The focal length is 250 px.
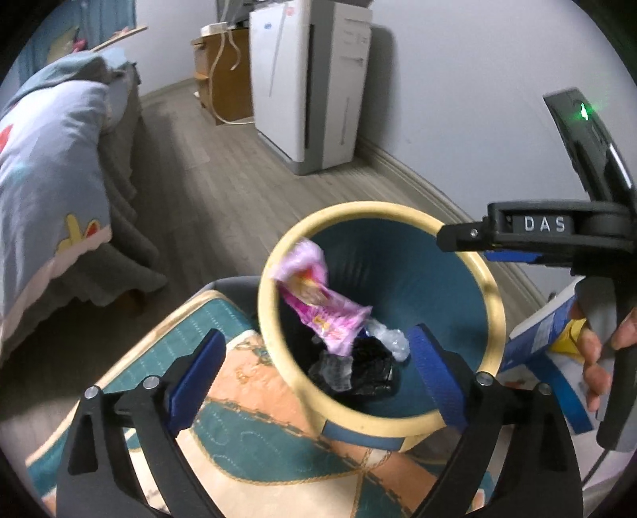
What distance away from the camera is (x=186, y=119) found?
110.3 cm

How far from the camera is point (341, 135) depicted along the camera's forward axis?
711 mm

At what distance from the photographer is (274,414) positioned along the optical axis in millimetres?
176

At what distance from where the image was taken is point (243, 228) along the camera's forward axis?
1.999ft

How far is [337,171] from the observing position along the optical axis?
0.785 metres

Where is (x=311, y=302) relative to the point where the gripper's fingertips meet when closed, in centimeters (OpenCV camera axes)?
(-0.6, 0.3, 10.5)

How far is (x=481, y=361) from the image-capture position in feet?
0.626

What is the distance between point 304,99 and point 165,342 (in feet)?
2.091

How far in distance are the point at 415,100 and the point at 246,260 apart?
63.2 cm

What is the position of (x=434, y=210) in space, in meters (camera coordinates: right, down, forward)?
(0.350, -0.159, 0.675)

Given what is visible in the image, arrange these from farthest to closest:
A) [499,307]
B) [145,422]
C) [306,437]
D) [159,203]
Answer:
[159,203], [499,307], [306,437], [145,422]

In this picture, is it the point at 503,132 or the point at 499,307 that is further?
the point at 503,132

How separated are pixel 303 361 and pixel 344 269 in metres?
0.152

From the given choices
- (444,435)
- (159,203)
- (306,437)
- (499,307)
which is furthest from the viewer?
(159,203)

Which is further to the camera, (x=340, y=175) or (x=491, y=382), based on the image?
(x=340, y=175)

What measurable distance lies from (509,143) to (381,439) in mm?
612

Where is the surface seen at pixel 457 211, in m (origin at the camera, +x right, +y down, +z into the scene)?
(0.392, -0.147, 0.605)

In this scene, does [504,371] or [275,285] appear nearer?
[275,285]

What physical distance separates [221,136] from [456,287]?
108.2 centimetres

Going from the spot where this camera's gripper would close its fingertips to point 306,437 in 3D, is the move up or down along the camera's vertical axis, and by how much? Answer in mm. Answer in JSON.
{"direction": "down", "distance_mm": 109}

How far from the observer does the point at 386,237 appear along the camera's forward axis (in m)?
0.316

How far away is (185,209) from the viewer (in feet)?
2.112

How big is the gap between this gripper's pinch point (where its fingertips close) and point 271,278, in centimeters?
10.2

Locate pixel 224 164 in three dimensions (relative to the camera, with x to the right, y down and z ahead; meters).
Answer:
(-0.342, -0.358, 0.790)

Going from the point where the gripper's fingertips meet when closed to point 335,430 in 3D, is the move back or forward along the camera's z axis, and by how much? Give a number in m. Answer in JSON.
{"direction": "forward", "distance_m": 0.022}

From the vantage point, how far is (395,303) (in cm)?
40.4

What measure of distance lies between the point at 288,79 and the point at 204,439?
0.754 m
